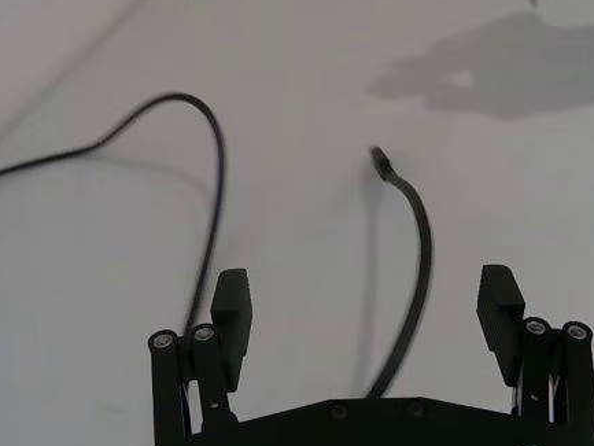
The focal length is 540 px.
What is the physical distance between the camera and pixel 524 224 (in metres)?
0.263

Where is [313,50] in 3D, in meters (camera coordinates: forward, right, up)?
(0.446, 0.014, 0.143)

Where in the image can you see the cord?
[425,254]

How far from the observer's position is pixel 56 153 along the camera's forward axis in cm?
44.4

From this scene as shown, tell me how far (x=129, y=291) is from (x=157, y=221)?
2.17 inches

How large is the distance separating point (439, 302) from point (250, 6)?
38.6 cm

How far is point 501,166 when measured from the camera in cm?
29.4

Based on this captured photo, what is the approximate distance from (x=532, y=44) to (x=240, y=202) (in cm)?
22.5

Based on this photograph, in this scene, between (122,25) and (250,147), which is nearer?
(250,147)

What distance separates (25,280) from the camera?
363mm

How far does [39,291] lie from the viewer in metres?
0.352

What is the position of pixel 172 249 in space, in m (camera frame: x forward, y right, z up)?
(0.341, -0.076, -0.016)

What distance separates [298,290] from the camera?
0.286 metres

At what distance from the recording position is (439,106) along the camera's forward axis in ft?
1.136

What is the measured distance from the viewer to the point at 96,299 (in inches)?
13.06

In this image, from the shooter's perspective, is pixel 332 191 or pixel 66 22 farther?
pixel 66 22

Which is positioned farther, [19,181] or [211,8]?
[211,8]

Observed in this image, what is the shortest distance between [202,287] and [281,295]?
5.1 cm
